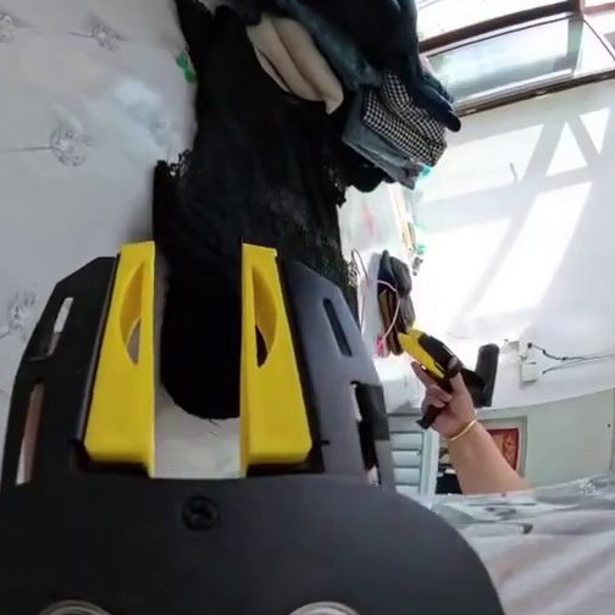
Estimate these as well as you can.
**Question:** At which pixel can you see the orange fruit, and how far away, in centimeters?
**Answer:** Not in the image

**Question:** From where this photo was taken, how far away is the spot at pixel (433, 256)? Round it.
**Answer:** Roughly 231 centimetres

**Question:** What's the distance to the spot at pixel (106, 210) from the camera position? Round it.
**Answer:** Roughly 23 centimetres

